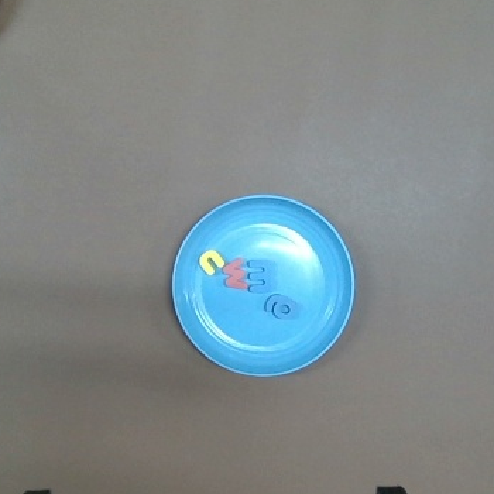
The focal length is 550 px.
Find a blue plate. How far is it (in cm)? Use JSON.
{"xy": [264, 267], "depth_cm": 60.7}
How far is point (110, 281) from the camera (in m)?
0.619
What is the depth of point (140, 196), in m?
0.606
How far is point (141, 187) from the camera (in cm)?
60.5
